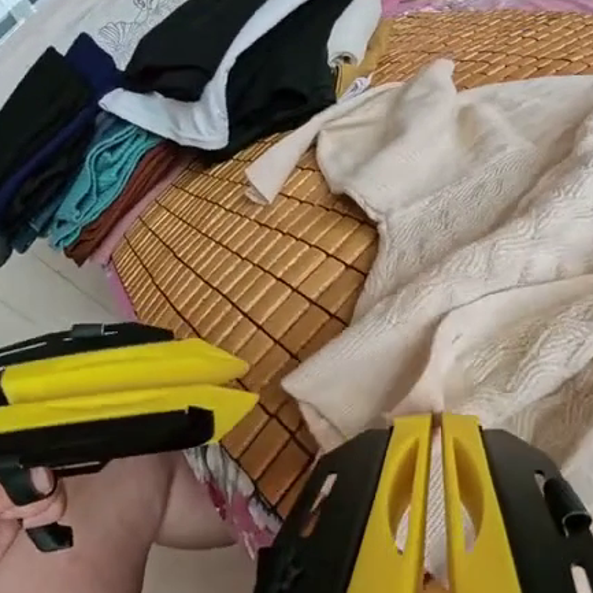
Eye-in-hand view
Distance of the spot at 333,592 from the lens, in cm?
5.6 cm.
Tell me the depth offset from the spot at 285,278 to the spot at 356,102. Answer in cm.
10.1 cm.
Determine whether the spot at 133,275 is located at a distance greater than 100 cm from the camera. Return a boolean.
False
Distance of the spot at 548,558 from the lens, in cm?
4.9 cm.
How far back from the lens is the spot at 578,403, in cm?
15.0 cm.
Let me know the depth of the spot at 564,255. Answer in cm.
20.7 cm.
